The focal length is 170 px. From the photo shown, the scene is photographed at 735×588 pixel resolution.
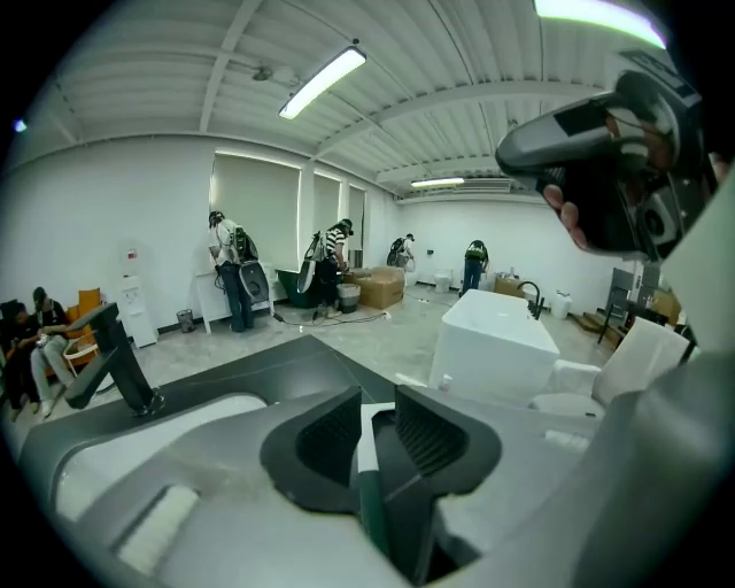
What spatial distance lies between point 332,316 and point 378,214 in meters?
3.119

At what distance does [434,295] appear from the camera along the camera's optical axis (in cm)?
379.9

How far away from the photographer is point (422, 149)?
235.9 cm

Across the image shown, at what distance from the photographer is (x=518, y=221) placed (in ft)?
9.853

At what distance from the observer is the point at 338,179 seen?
10.373 ft

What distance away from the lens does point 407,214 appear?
459.0 cm

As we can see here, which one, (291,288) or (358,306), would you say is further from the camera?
(358,306)

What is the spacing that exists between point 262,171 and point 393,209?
3.453 metres

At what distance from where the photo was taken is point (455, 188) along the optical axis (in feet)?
10.993

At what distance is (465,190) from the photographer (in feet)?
10.413

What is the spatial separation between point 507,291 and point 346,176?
4.142 metres

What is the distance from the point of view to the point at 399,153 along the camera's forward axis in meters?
2.566

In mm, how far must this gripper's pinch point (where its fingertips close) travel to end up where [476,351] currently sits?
1004

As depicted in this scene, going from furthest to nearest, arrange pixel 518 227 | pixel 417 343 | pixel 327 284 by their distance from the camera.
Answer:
pixel 518 227, pixel 327 284, pixel 417 343

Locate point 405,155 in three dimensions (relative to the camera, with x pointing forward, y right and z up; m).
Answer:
(2.616, 0.637, 2.631)

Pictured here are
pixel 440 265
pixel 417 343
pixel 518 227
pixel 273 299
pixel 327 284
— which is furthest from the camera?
pixel 440 265

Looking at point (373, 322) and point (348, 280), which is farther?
point (348, 280)

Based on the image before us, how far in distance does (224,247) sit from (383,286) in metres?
2.127

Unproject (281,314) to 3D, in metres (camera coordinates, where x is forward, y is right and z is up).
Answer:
(2.365, -1.304, -0.226)

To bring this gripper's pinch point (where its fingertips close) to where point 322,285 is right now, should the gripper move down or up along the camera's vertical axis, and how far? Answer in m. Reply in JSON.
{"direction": "up", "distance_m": 0.233}

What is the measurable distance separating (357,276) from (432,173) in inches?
99.50

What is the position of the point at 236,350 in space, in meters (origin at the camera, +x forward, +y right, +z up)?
(1.420, -1.334, -0.516)

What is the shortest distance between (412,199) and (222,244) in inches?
169.39

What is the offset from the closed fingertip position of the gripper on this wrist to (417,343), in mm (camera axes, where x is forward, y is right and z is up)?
(1723, 499, -444)

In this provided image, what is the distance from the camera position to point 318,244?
2081 mm

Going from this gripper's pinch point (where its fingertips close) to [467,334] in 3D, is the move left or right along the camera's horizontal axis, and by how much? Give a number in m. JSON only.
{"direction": "right", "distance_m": 0.540}

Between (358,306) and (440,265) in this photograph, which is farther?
(440,265)
